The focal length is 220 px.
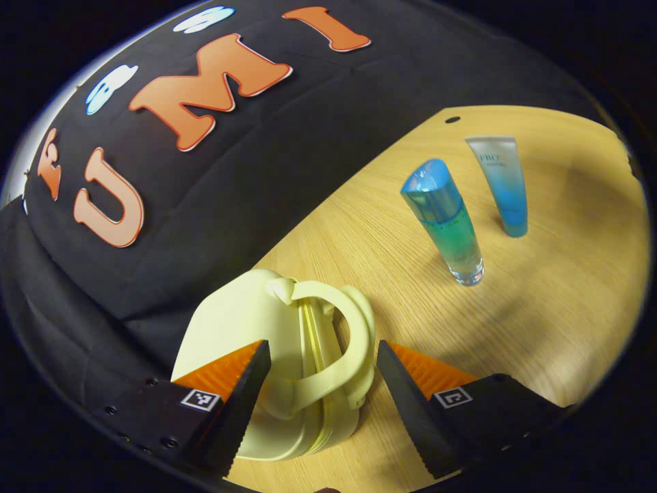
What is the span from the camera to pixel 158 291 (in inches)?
23.73

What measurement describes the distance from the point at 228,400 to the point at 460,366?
201 millimetres

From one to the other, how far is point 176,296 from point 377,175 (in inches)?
32.14

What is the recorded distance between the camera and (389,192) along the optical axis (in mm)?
465

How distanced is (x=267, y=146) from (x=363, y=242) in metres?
0.391

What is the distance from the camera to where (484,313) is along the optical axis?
0.572 feet

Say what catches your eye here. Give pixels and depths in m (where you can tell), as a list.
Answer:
- blue squeeze tube [504, 185]: 0.155 m
- pale yellow hard-shell plastic suitcase [240, 329]
- wooden table [569, 308]
- blue-green glass-like bottle [447, 219]

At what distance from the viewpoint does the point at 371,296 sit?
0.304m

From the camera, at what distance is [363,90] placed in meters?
0.493

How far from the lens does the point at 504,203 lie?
173 mm

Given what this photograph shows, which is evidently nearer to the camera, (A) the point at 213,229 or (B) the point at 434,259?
(B) the point at 434,259

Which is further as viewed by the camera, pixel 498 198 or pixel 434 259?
pixel 434 259

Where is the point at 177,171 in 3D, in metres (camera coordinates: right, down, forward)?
(-0.406, -0.234, 0.458)

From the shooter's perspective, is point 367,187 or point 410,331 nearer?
point 410,331

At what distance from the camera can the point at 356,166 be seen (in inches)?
25.18

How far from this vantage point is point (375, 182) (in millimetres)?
540

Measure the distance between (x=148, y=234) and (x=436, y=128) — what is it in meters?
0.961

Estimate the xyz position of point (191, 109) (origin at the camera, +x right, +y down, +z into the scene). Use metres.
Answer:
(-0.354, -0.413, 0.378)
